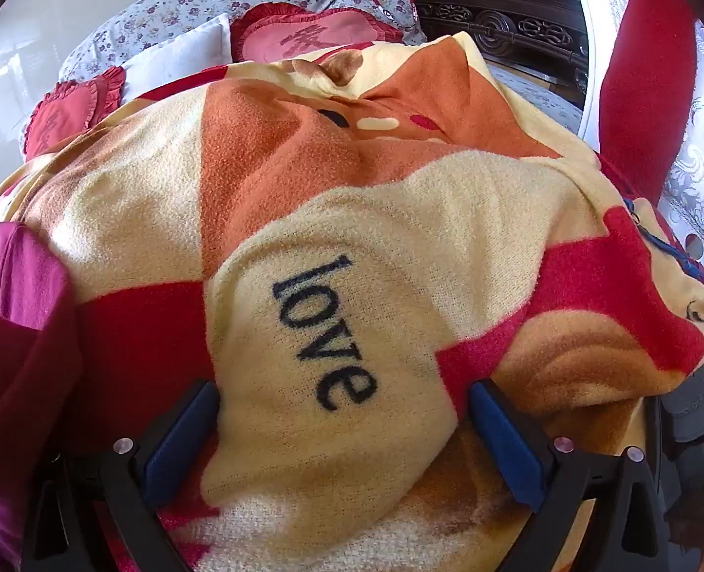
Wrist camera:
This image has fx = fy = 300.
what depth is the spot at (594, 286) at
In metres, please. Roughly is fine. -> 0.10 metres
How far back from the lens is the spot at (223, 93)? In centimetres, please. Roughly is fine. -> 17 centimetres
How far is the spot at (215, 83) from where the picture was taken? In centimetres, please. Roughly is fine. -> 19 centimetres
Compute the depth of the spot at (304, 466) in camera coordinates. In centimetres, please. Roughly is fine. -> 7 centimetres
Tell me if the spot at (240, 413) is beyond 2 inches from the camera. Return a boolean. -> true
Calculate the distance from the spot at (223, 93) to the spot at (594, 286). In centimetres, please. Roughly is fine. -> 26 centimetres
